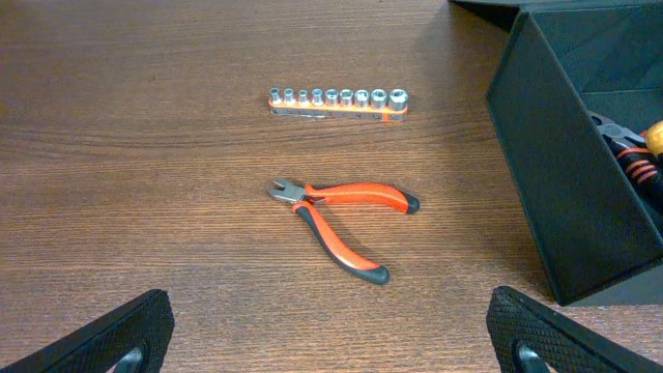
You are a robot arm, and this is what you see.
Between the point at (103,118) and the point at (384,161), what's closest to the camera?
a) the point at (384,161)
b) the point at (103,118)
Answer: a) the point at (384,161)
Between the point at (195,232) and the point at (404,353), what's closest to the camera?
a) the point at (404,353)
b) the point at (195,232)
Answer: a) the point at (404,353)
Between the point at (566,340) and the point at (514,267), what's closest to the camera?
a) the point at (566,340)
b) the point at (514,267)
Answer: a) the point at (566,340)
